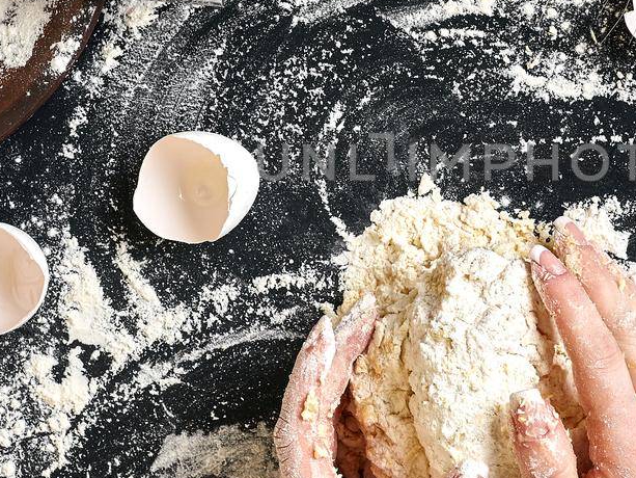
Which one is less deep in the scene, the empty eggshell half @ <195, 187> or the ball of dough @ <459, 381>?
The ball of dough
For my lab report, what is the width of the empty eggshell half @ <195, 187>?
Around 4.5 centimeters
